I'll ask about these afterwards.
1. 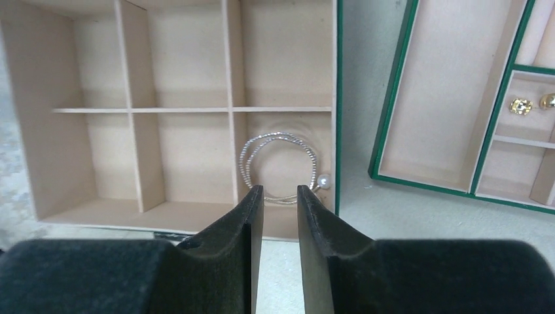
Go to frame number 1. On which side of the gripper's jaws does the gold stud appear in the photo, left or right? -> right
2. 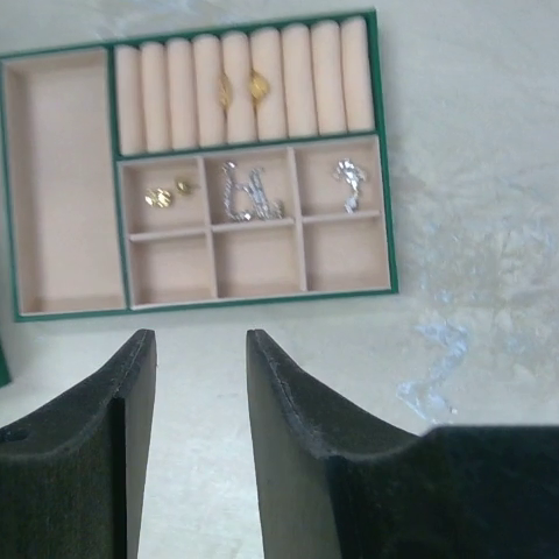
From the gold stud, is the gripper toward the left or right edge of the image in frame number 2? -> right
